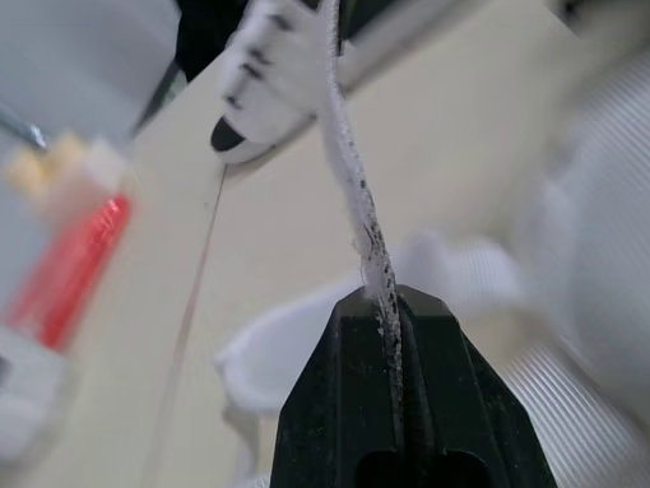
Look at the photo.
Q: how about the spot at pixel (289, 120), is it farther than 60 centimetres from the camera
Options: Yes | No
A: No
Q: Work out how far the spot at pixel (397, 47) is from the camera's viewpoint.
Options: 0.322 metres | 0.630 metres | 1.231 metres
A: 0.322 metres
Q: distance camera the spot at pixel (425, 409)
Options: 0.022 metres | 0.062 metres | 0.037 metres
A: 0.062 metres
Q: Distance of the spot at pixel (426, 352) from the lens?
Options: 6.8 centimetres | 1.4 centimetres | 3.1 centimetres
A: 6.8 centimetres
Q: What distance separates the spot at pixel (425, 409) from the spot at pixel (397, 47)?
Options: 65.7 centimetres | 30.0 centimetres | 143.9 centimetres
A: 30.0 centimetres
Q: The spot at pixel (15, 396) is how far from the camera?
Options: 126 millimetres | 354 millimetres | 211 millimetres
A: 354 millimetres
